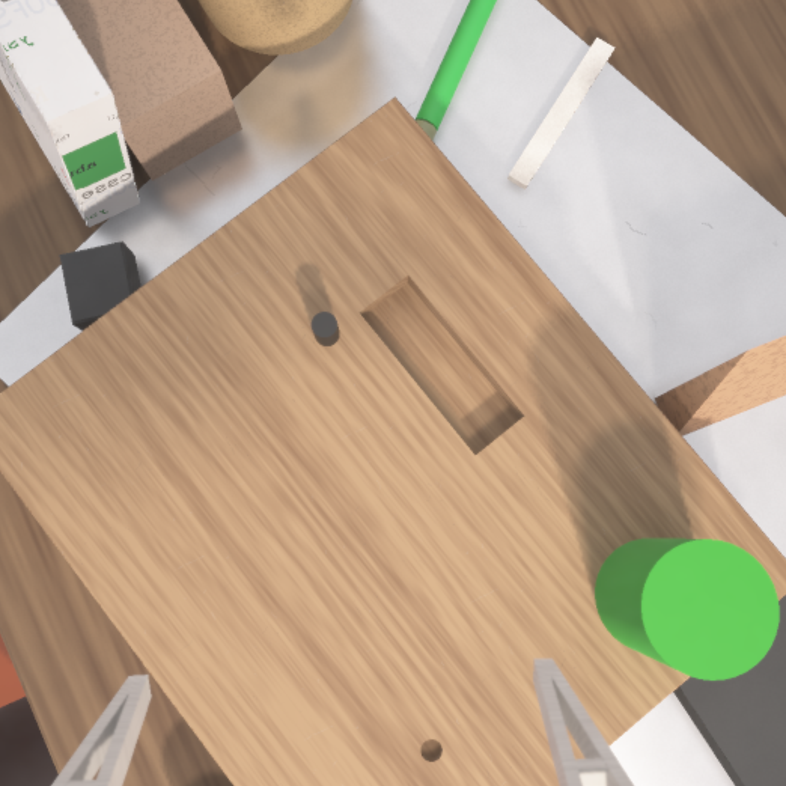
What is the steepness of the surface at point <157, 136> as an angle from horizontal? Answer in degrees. 90
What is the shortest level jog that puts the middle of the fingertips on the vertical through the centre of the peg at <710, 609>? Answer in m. 0.096
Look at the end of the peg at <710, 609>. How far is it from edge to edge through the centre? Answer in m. 0.037
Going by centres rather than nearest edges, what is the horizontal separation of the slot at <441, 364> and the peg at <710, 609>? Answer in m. 0.104
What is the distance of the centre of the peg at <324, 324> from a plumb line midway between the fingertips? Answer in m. 0.097
